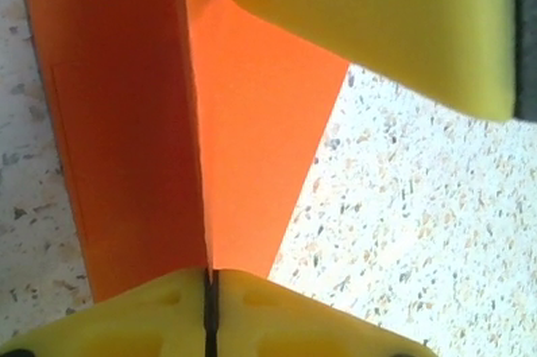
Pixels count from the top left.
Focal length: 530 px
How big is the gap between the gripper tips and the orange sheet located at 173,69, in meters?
0.043
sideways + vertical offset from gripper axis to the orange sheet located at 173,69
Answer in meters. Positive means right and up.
[-0.008, 0.031]
